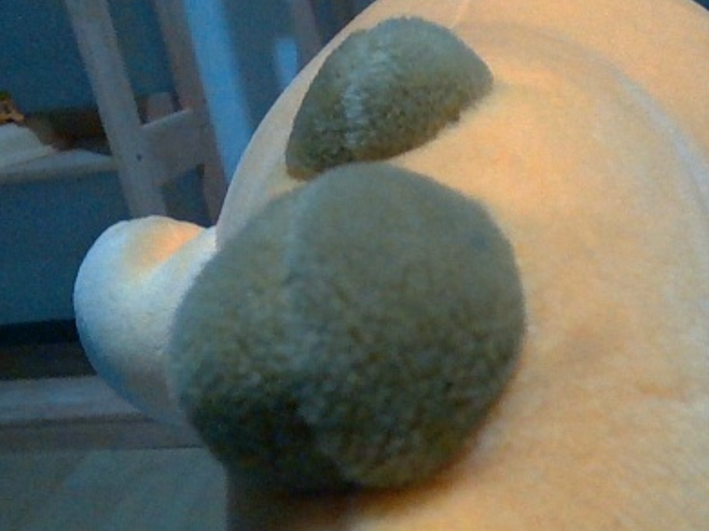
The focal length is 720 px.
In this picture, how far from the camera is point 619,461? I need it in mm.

Looks like 69 millimeters.

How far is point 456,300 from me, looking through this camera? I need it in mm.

Depth: 68 millimeters.

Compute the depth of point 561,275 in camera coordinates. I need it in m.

Close to 0.071 meters.

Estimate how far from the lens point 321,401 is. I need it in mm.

Close to 63 millimeters.

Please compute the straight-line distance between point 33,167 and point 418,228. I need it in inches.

Estimated: 41.8 inches.

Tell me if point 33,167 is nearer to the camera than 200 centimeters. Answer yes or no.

Yes

